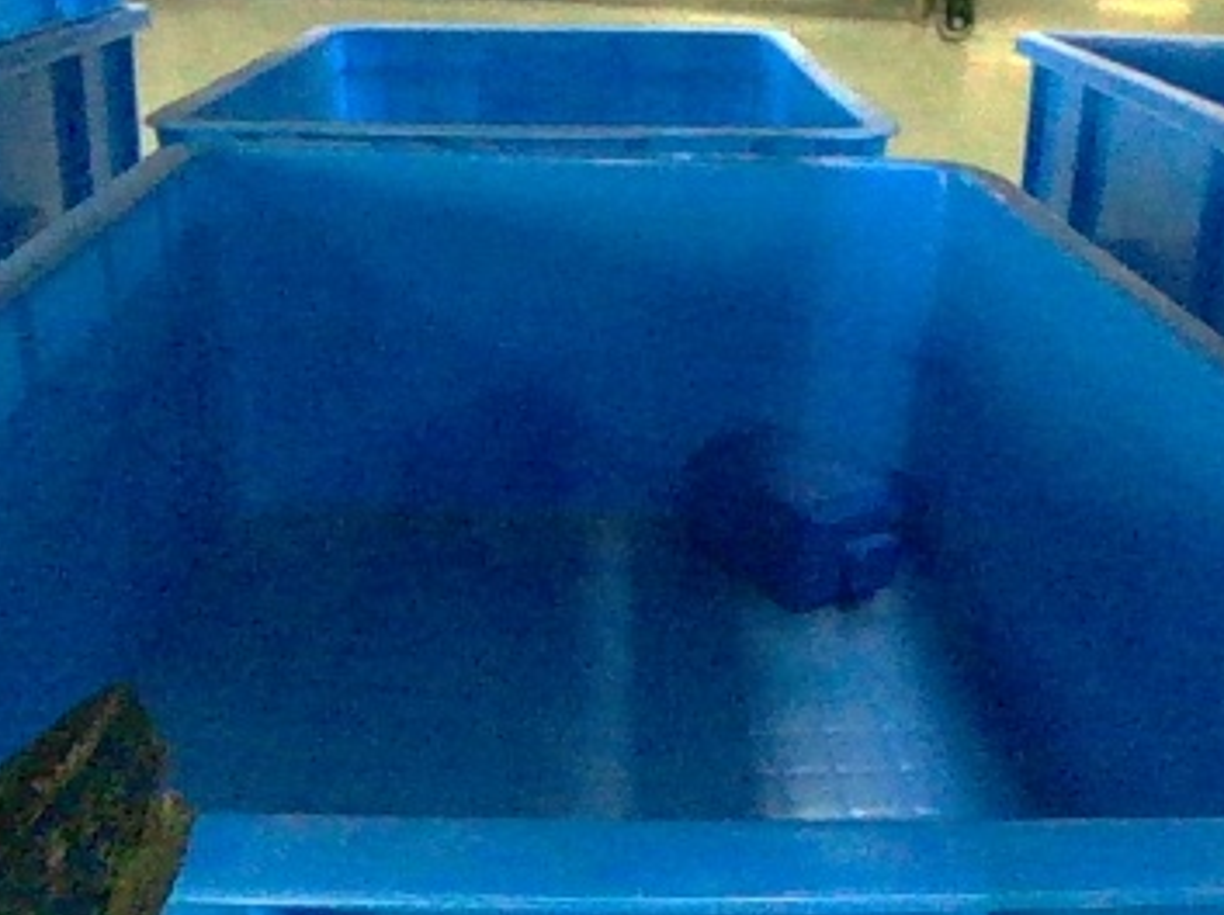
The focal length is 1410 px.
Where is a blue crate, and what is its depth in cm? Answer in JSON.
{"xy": [566, 91], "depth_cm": 96.0}
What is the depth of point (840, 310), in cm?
56.4
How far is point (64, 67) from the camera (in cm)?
81.2
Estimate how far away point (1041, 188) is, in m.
0.953
